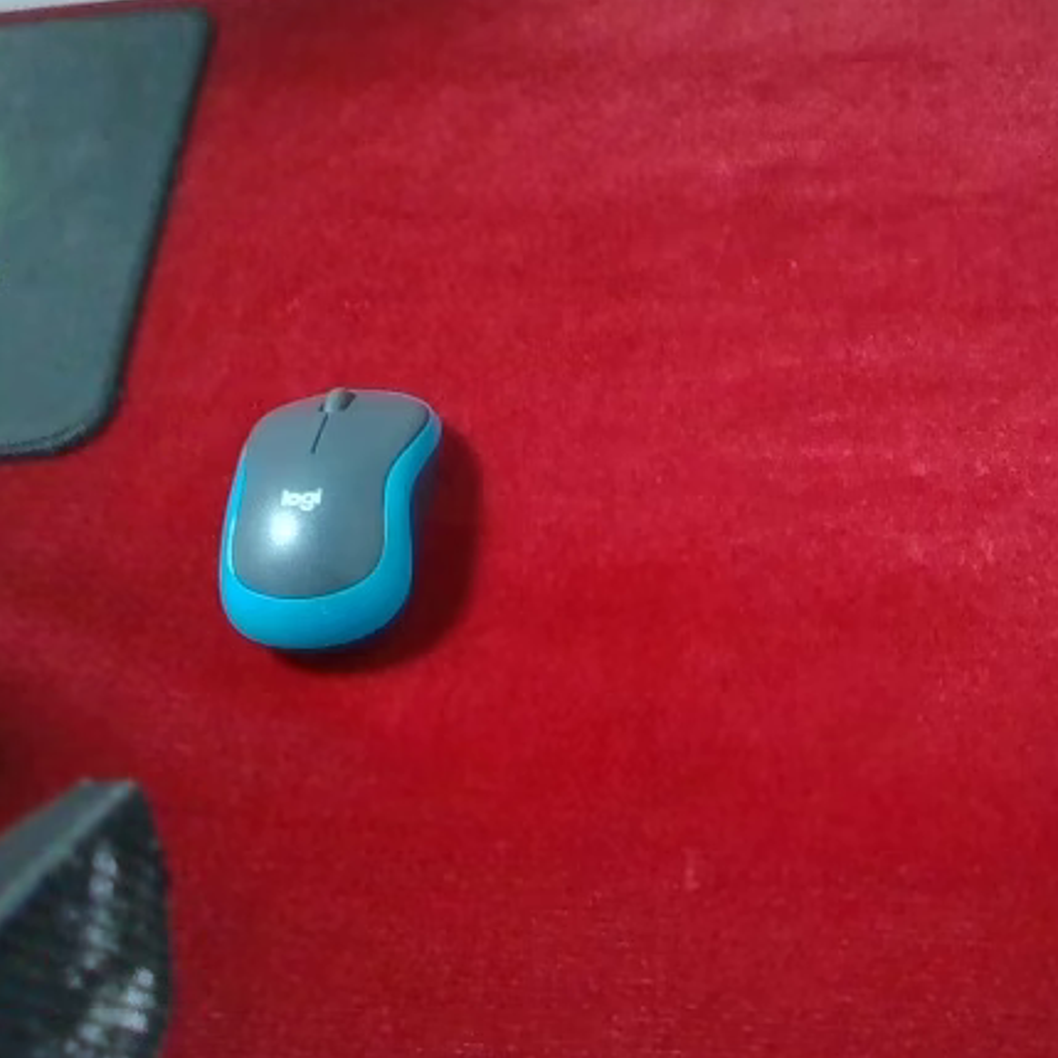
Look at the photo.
1. What's the grasp width for the mouse at [331, 469]? [cm]
around 5.4 cm
